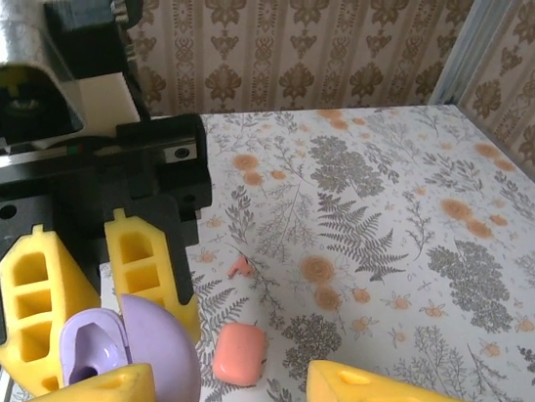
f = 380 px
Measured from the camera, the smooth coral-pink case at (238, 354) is 35 centimeters away.
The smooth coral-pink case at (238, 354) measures 5 centimeters across.
